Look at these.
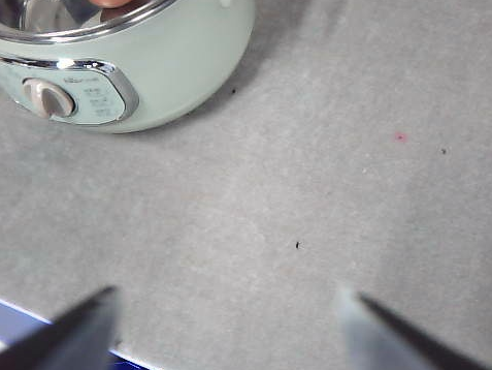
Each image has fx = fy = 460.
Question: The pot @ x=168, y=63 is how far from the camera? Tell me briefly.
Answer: I'd estimate 35.9 centimetres.

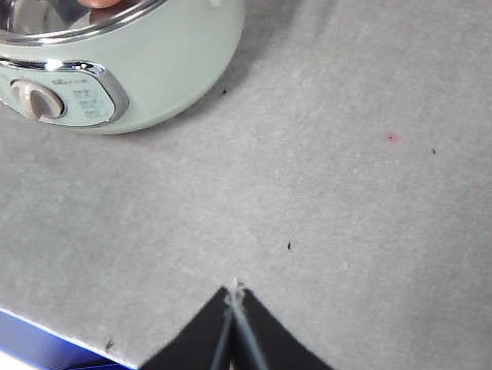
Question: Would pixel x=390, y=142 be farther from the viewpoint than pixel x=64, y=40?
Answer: yep

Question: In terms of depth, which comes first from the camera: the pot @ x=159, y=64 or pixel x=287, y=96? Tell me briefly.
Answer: Looks like the pot @ x=159, y=64.

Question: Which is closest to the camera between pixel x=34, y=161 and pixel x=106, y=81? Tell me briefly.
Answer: pixel x=106, y=81

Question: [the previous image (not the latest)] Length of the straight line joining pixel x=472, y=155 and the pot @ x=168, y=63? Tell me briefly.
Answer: 25.8 centimetres or so.

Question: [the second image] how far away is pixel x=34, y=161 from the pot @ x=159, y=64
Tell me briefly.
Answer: Around 16.5 centimetres, point to point.

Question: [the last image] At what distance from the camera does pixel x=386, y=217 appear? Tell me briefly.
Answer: 37.8 centimetres from the camera.

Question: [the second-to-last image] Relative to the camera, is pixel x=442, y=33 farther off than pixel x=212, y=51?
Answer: yep

